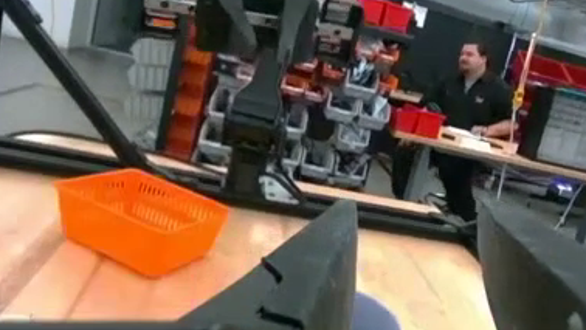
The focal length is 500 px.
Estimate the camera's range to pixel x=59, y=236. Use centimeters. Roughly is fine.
Its depth is about 57 centimeters.

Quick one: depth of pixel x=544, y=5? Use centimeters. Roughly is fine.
457 centimeters or so.

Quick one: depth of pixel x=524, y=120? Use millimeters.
Pixel x=524, y=120 sits about 2504 millimeters away.

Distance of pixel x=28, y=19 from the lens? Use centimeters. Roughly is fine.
67 centimeters.

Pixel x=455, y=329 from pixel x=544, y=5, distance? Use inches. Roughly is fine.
Approximately 195 inches.

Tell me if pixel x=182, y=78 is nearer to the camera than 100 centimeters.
No

